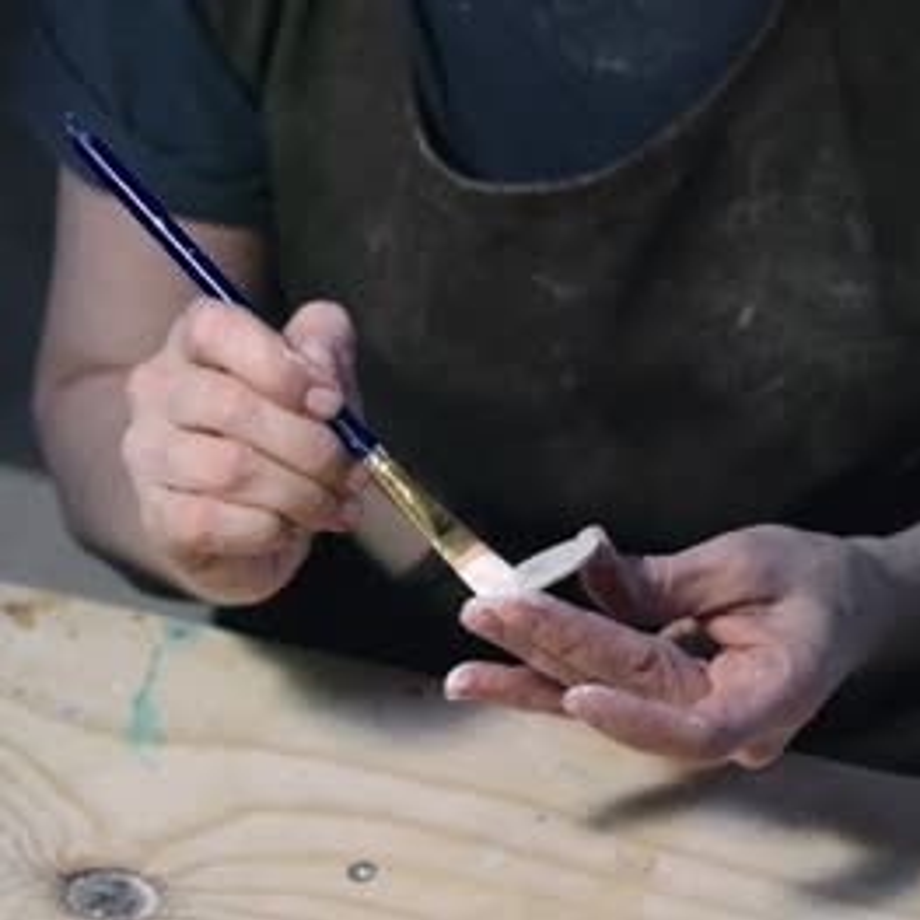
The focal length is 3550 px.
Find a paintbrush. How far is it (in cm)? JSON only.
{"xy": [344, 421], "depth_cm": 119.6}
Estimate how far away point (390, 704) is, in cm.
126.6
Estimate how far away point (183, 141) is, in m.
1.430
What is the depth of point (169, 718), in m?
1.252
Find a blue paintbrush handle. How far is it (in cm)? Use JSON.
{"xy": [187, 253], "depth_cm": 120.9}
